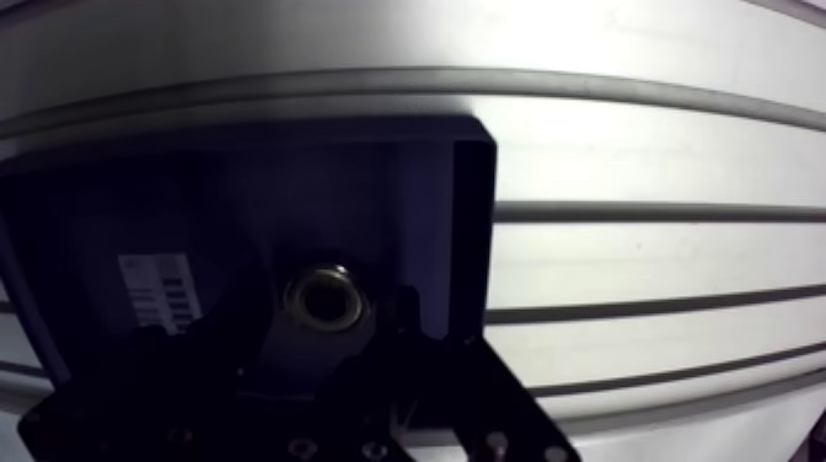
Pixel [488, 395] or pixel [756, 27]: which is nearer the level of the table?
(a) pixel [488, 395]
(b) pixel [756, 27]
b
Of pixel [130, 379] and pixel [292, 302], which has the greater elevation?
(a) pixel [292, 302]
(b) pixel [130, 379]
b
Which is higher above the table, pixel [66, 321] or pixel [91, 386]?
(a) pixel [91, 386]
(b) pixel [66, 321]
a
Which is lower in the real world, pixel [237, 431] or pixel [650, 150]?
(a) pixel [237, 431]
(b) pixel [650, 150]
b
